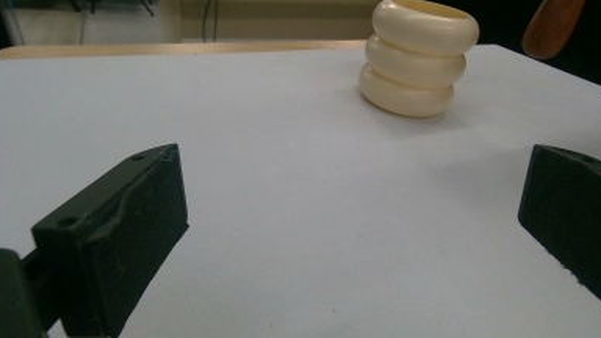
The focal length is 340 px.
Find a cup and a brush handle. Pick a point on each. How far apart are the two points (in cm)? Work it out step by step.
Cup: pixel (420, 57), depth ≈ 31.5 cm
Brush handle: pixel (559, 10), depth ≈ 25.0 cm
Offset in the image plane ≈ 8.6 cm
Depth offset = 31.5 − 25.0 = 6.5 cm
Distance = √(offset in the image plane² + depth offset²) = √(8.6² + 6.5²) = 10.8 cm
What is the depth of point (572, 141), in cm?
36.8
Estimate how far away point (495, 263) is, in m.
0.206
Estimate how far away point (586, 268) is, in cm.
7.7
